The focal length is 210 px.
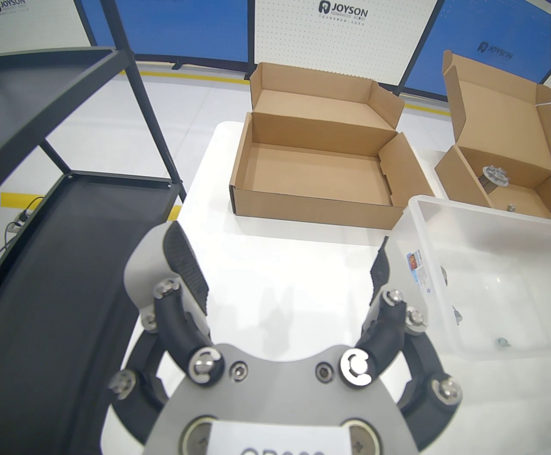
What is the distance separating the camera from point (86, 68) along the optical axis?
326mm

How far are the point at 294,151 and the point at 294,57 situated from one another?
1.617 metres

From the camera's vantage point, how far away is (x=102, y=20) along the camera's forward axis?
1408 millimetres

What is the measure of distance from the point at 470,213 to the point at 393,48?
1984mm

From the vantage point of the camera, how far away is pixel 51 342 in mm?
346

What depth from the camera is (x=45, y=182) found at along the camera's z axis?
1031 mm

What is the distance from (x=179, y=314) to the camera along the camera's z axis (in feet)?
0.251

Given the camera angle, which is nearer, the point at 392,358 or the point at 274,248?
the point at 392,358

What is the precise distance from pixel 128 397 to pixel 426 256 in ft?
0.911

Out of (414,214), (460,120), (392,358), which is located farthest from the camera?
(460,120)

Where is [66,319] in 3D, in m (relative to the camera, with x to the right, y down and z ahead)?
(-0.404, 0.180, 0.379)

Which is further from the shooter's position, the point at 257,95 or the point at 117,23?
the point at 257,95

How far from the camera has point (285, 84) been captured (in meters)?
0.527

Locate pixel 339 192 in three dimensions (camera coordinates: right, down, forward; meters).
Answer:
(0.131, -0.069, 0.395)

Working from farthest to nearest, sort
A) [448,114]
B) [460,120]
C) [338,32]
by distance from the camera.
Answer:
[448,114], [338,32], [460,120]

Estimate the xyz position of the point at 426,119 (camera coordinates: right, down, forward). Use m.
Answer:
(1.387, -0.973, 1.751)

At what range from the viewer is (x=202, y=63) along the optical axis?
1.683m

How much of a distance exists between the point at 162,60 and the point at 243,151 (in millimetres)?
2089

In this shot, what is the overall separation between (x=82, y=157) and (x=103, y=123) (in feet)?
1.133

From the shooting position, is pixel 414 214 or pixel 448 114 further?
pixel 448 114

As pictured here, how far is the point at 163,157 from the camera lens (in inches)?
20.45

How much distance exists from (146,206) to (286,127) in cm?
44.3

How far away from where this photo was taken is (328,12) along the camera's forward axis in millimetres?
1339
